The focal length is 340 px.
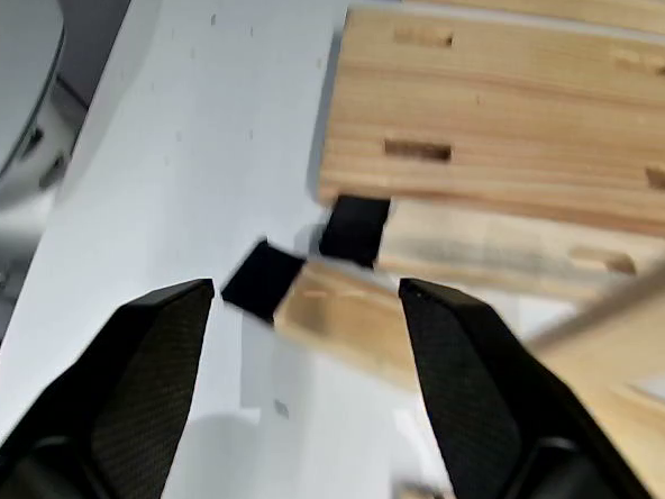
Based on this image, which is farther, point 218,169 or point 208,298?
point 218,169

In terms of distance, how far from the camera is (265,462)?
0.14 metres

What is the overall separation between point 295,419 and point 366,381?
0.04 m

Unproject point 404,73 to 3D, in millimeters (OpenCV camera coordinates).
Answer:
(44, -107, 218)

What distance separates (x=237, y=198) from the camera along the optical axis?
0.642 feet

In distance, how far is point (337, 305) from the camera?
6.32 inches

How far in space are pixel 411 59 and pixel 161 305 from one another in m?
0.22

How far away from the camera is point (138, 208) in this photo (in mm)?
191

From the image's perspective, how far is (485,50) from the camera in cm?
22.9

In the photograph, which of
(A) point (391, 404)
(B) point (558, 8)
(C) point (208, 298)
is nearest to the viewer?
(C) point (208, 298)

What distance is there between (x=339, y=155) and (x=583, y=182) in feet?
0.42

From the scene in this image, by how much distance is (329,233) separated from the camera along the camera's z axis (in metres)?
0.18

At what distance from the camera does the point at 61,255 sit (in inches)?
6.98

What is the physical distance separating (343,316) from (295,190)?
0.08 metres

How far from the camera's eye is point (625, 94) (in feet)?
0.70

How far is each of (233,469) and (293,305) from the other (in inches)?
2.88

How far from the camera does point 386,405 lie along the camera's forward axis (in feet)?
0.49

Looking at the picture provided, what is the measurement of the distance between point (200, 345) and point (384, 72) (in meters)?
0.20

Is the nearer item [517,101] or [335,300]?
[335,300]

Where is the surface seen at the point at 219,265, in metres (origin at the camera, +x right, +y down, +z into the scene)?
(-0.060, 0.009, 0.177)

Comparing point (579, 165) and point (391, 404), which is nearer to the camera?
point (391, 404)

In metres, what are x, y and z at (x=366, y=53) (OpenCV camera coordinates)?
(0.021, -0.123, 0.224)

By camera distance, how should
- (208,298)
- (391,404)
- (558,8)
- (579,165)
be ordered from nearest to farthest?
(208,298) → (391,404) → (579,165) → (558,8)
